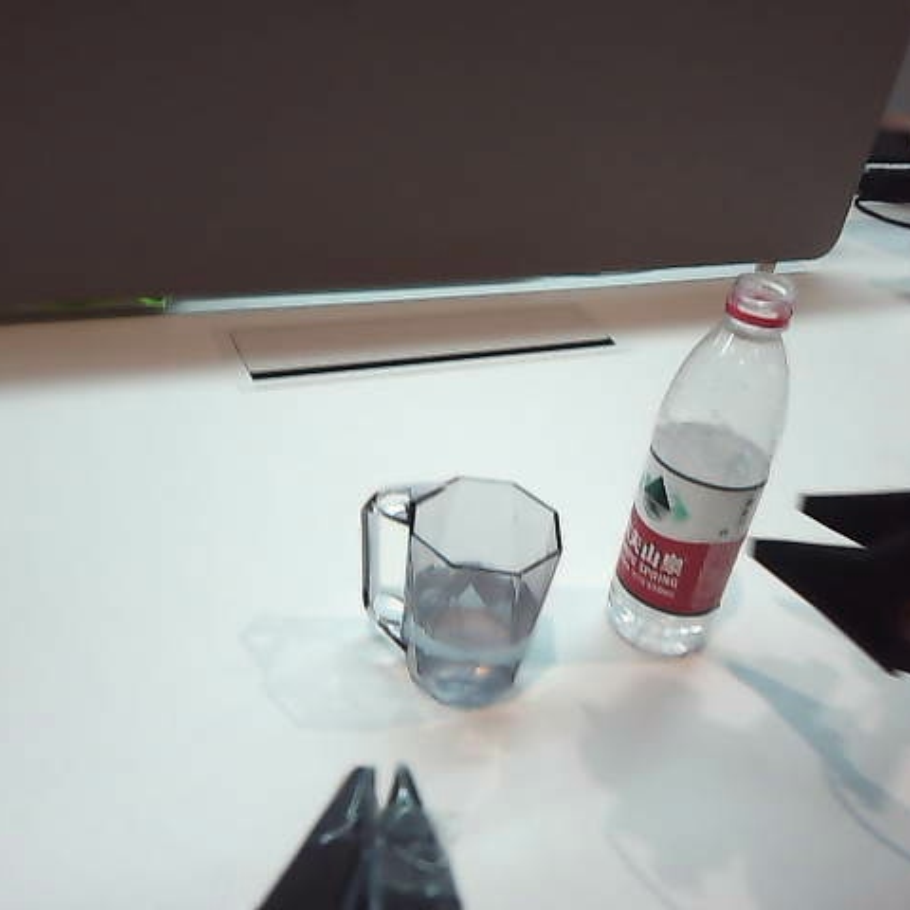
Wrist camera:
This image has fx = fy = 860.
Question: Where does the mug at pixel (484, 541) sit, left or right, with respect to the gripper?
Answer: right

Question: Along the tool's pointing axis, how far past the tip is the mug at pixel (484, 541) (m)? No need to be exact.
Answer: about 0.33 m

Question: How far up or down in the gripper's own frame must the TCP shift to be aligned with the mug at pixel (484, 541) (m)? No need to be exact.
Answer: 0.19 m down

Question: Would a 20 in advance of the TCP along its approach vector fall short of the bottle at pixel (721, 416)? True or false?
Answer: false

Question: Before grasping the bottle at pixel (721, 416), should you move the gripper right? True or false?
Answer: true

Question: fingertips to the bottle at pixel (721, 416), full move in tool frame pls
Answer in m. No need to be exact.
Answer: 0.14 m right / 0.12 m down / 0.34 m forward

